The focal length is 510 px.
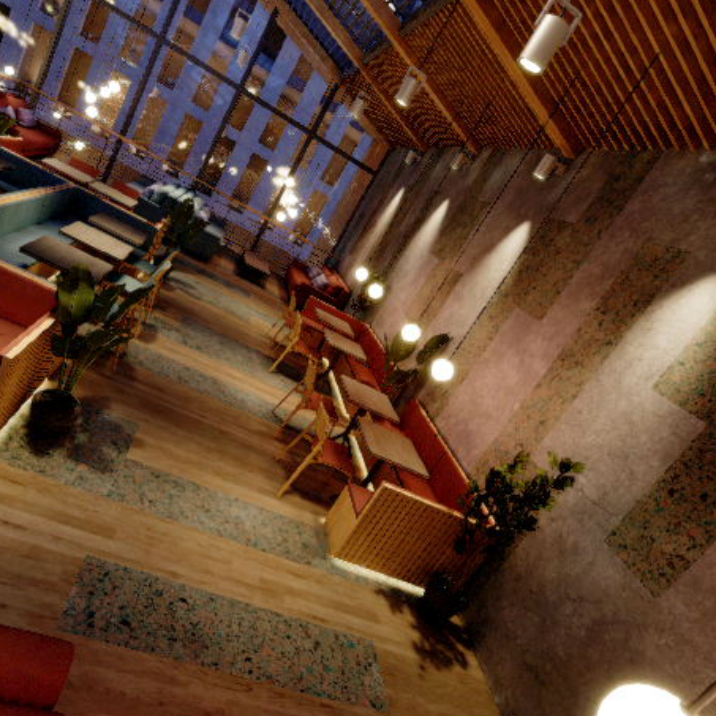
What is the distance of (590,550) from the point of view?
3.60 metres

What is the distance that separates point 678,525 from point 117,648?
3251 mm

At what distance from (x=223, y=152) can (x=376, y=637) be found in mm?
35680

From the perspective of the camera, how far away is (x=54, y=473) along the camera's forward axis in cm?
321

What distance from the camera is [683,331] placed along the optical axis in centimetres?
374

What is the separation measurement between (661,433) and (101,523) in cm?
371

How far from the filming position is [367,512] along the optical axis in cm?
393

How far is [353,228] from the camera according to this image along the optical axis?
13260 mm

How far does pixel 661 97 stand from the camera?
4.32 meters

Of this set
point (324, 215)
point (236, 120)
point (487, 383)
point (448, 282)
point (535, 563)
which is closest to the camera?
point (535, 563)

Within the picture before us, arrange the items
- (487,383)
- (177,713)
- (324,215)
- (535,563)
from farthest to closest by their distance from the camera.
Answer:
(324,215), (487,383), (535,563), (177,713)

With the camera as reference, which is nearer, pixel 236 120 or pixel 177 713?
pixel 177 713

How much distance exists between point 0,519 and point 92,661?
0.98m

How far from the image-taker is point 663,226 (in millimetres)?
4322

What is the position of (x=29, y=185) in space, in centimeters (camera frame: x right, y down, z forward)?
(-437, -229, 643)

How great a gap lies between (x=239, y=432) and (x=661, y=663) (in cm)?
366

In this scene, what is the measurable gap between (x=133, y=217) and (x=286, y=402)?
3.41 m

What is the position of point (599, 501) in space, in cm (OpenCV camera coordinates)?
(170, 102, 370)

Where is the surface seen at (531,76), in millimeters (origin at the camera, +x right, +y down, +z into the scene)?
(1788, -2927, 5405)

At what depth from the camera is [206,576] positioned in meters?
3.19

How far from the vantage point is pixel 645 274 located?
4259 mm

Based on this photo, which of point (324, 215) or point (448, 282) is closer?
point (448, 282)

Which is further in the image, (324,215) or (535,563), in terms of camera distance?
(324,215)
